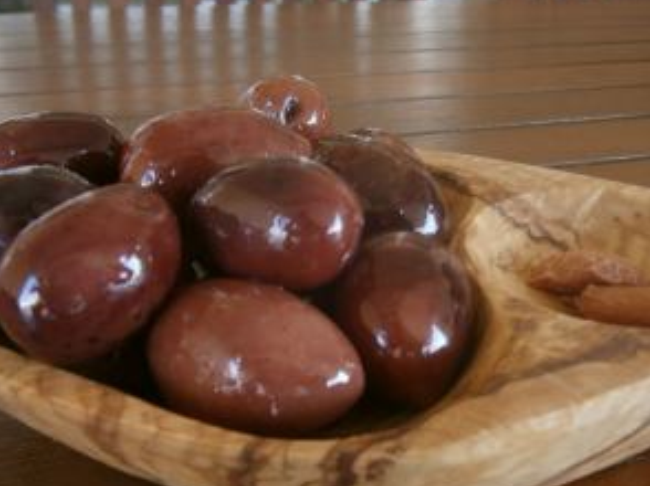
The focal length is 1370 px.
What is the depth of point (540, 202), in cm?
25.1
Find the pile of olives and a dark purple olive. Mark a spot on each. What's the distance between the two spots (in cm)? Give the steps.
Pile of olives: at (211, 257), depth ≈ 21.4 cm
Dark purple olive: at (253, 358), depth ≈ 20.1 cm
Gap in the image plane ≈ 1.7 cm
Depth gap = 21.4 - 20.1 = 1.3 cm
Distance = sqrt(gap in the image plane^2 + depth gap^2) = sqrt(1.7^2 + 1.3^2) = 2.1 cm
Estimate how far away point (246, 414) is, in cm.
20.1
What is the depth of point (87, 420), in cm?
19.5
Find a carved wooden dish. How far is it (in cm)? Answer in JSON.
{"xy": [509, 378], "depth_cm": 19.9}
